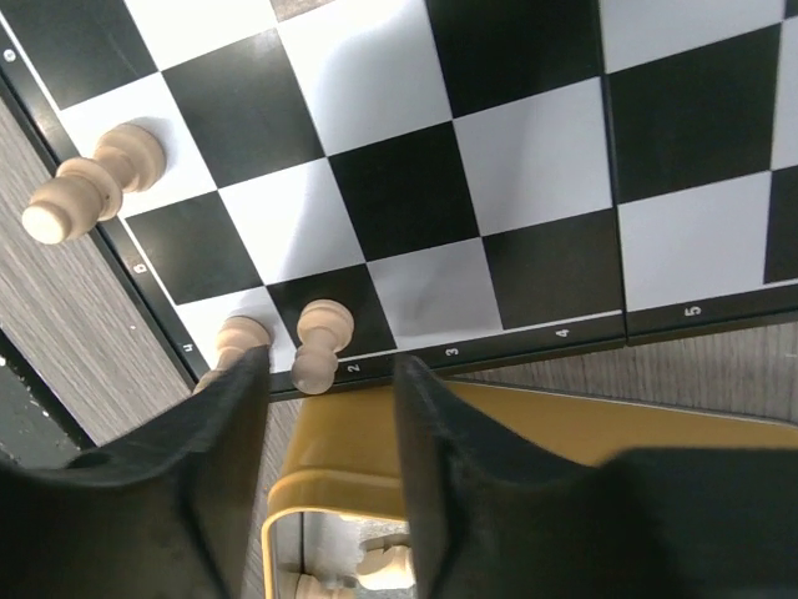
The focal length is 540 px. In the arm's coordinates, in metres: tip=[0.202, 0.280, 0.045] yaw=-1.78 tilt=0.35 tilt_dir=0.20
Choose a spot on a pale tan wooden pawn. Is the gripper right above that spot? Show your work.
Pale tan wooden pawn: at (77, 200)
Spot straight below the gripper: (328, 362)
Offset right in the picture ≈ -0.049 m
Offset up in the picture ≈ 0.052 m
Picture right, in the arm's axes = (cos(yaw), sin(yaw)) = (cos(-1.78), sin(-1.78)) = (-0.208, -0.978)
Picture up, in the arm's axes = (-sin(yaw), cos(yaw)) = (0.978, -0.208)
Move = offset right · picture right + offset up · picture up = -0.049 · (-0.208, -0.978) + 0.052 · (0.978, -0.208) = (0.061, 0.037) m
Target = tip + move = (0.202, 0.280) + (0.061, 0.037) = (0.263, 0.317) m
Length of the move = √(0.061² + 0.037²) = 0.071 m
Lined up (within 0.02 m)? 0.071 ≥ 0.02, so no
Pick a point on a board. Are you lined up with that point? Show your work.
Board: at (555, 177)
Spot straight below the gripper: (328, 362)
Offset right in the picture ≈ 0.054 m
Offset up in the picture ≈ 0.050 m
Picture right, in the arm's axes = (cos(yaw), sin(yaw)) = (cos(-1.78), sin(-1.78)) = (-0.208, -0.978)
Picture up, in the arm's axes = (-sin(yaw), cos(yaw)) = (0.978, -0.208)
Move = offset right · picture right + offset up · picture up = 0.054 · (-0.208, -0.978) + 0.050 · (0.978, -0.208) = (0.038, -0.063) m
Target = tip + move = (0.202, 0.280) + (0.038, -0.063) = (0.240, 0.217) m
Length of the move = √(0.038² + (-0.063)²) = 0.074 m
Lined up (within 0.02 m)? 0.074 ≥ 0.02, so no
